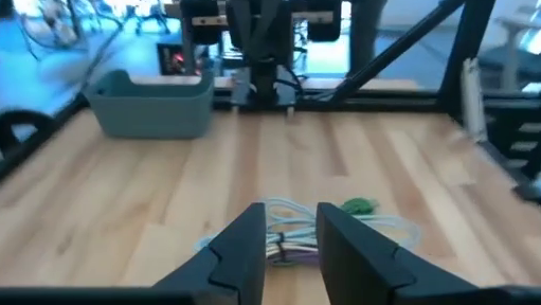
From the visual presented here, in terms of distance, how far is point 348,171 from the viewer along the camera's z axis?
20.57 inches

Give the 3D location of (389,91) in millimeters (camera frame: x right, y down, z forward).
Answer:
(249, -128, 731)

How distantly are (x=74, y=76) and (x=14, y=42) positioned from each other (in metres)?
1.857

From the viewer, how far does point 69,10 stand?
161.04 inches

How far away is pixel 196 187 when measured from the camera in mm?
480

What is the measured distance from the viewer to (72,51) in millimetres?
4127

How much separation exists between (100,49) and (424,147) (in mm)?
4255

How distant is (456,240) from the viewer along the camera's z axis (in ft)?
1.313

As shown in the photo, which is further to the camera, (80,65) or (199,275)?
(80,65)

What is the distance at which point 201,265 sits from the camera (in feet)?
0.215

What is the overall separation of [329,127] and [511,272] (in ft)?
1.182

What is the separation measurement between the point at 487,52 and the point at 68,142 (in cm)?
230.2

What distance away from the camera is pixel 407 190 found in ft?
1.584

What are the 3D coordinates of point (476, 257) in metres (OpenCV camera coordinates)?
(0.228, 0.116, 0.379)

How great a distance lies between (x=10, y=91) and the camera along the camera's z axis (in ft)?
10.309

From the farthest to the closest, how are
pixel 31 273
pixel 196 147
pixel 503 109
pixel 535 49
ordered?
pixel 535 49 → pixel 503 109 → pixel 196 147 → pixel 31 273

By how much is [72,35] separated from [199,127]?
176.59 inches

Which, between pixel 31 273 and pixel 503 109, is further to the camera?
pixel 503 109

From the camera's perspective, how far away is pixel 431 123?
2.168 feet

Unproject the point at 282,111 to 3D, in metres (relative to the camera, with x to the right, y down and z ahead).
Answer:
(0.023, -0.082, 0.697)

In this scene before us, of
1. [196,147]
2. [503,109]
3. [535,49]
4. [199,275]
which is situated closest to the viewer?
[199,275]

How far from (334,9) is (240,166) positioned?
0.840 feet

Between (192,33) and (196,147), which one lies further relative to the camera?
(196,147)
